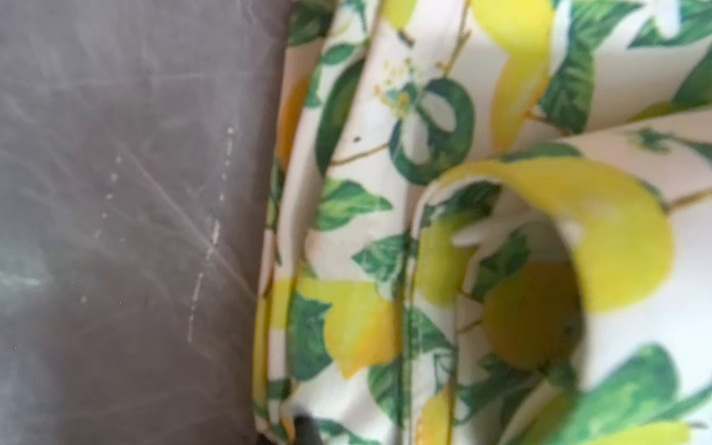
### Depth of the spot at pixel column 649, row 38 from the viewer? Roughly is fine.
~10 cm.

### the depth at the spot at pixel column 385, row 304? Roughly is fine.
~9 cm.

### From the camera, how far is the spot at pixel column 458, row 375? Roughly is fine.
~10 cm.

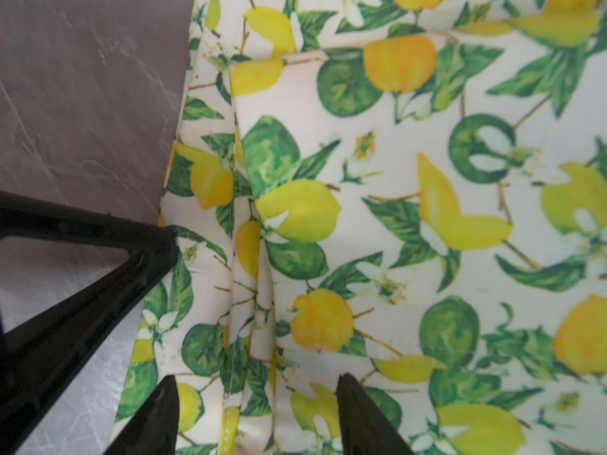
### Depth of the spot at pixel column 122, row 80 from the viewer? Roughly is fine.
~12 cm.

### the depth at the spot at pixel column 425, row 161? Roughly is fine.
~11 cm.

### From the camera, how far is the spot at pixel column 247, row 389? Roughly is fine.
~11 cm.

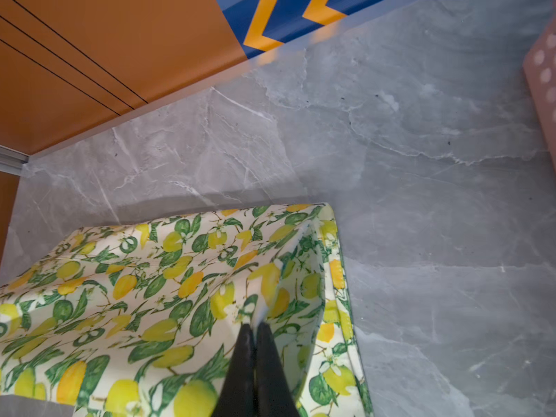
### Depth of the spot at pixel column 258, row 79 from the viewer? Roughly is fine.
~30 cm.

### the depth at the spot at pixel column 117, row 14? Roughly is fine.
~26 cm.

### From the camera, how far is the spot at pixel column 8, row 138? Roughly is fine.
~44 cm.

